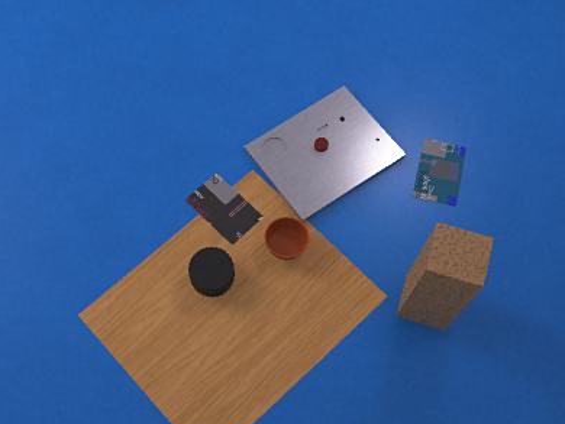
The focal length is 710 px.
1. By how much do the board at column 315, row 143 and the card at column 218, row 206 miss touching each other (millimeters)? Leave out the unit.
35
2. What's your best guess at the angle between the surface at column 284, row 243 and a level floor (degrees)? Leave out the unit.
0
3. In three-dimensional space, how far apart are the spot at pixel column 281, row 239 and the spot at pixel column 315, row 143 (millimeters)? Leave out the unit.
134
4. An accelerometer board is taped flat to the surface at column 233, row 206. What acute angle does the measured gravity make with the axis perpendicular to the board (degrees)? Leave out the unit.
0
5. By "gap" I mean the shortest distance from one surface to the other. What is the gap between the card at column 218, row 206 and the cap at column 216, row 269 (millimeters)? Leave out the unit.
20
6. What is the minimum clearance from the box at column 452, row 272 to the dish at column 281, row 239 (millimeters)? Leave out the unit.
121
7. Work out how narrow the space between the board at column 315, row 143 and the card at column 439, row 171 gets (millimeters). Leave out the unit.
19
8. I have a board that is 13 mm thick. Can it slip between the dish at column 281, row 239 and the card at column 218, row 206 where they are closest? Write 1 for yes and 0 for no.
1
